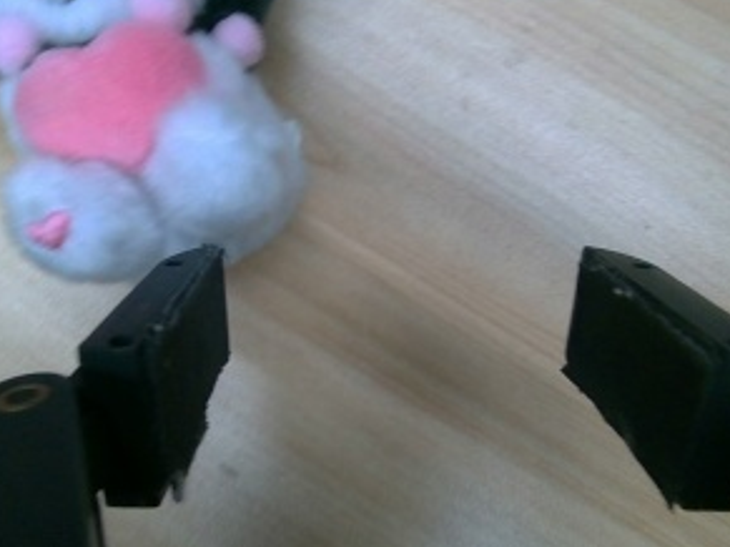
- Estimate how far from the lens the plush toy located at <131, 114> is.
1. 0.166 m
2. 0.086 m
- 2.
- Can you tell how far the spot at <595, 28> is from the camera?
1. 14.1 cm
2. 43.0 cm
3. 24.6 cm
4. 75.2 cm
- 1.
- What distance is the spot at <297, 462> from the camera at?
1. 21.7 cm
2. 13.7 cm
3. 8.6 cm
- 2.
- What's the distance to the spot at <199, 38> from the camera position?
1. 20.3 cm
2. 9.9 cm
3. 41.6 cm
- 2.
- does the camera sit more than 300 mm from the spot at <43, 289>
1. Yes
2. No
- 2.
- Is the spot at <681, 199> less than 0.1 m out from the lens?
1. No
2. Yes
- 1.
